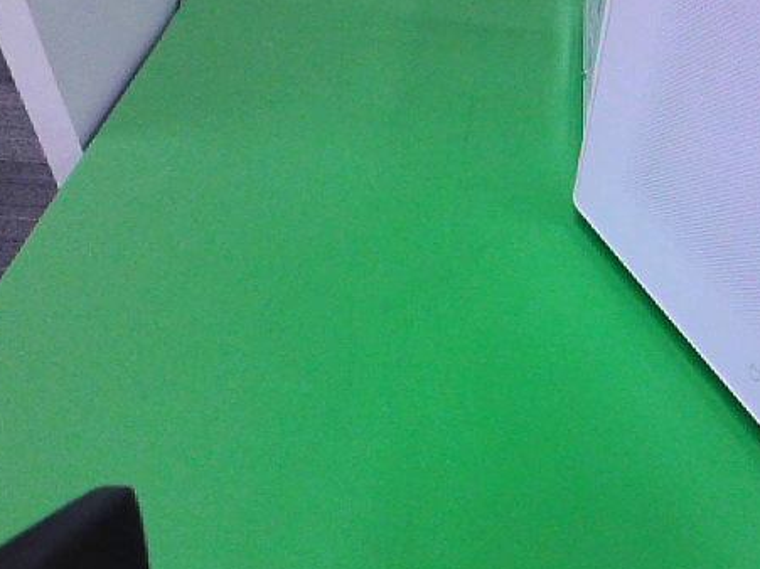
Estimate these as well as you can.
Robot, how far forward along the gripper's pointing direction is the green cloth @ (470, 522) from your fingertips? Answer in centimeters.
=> 24.6 cm
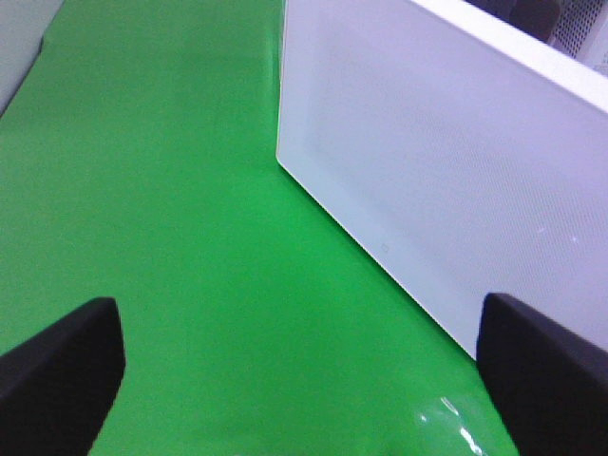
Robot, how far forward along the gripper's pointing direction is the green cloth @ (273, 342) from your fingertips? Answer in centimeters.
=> 24.7 cm
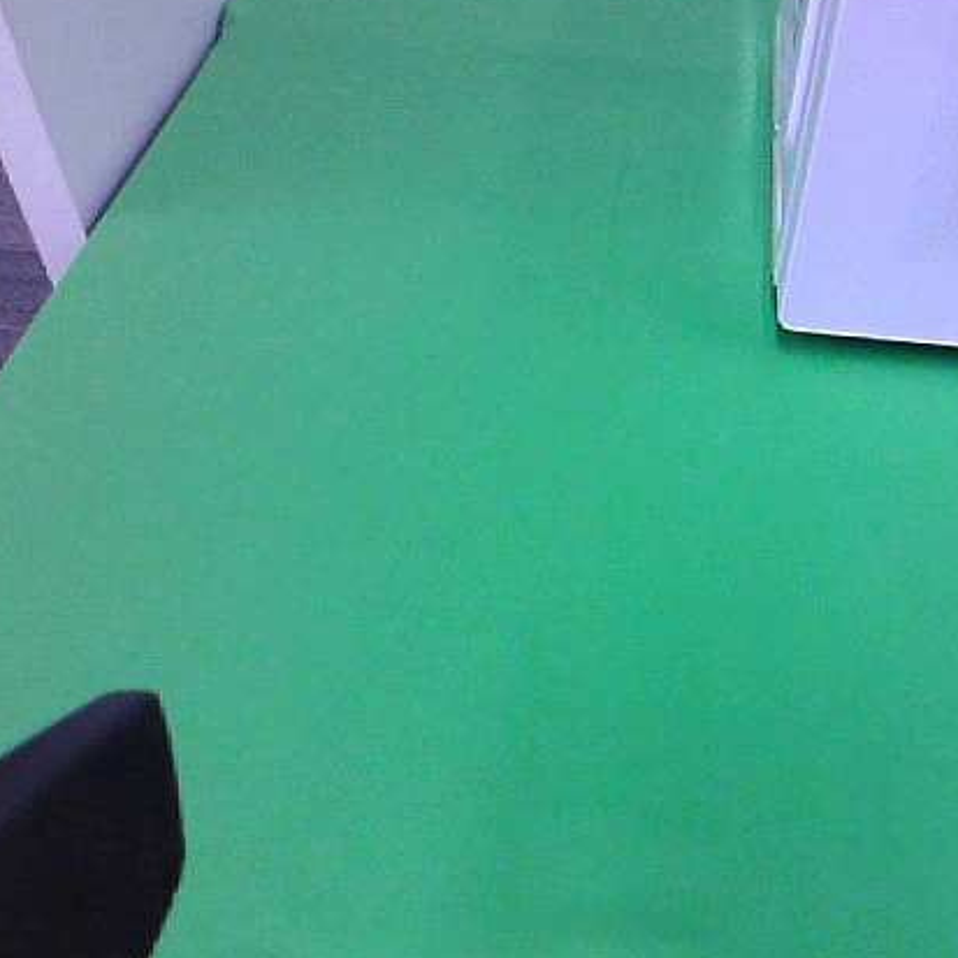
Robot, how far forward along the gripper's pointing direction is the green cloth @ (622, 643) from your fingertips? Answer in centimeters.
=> 28.6 cm
